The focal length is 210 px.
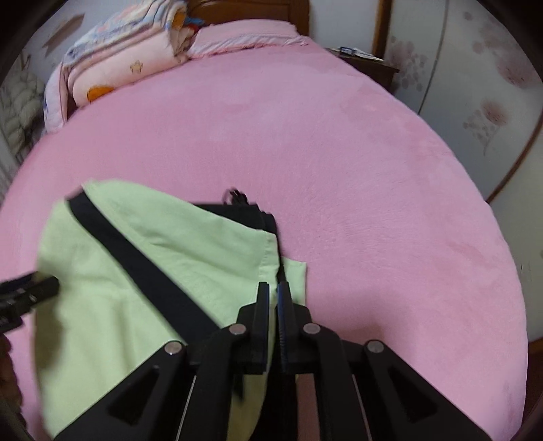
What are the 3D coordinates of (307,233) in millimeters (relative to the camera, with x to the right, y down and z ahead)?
(33, 0, 190)

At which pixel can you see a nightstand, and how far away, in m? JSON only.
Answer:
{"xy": [370, 68], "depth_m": 0.884}

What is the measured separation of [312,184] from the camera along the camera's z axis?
0.222 meters

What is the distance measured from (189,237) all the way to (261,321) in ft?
0.376

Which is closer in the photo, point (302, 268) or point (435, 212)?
point (302, 268)

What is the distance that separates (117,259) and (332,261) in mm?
210

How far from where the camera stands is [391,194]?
0.212 metres

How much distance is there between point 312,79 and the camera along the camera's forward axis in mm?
423

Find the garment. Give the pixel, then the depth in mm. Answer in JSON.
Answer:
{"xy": [119, 305], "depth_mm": 147}

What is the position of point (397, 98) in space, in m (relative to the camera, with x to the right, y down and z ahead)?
(0.882, -0.957, 1.039)

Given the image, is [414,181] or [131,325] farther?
[414,181]

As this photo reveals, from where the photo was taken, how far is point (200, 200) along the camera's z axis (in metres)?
0.215

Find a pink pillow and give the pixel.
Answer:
[251,37]

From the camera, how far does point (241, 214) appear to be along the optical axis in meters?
0.191

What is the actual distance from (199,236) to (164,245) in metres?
0.037

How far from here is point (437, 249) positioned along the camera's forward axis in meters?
0.172

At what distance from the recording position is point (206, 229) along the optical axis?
173 millimetres

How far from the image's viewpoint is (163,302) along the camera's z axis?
149 millimetres

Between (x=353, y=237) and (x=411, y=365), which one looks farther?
(x=353, y=237)

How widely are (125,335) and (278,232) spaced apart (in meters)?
0.174
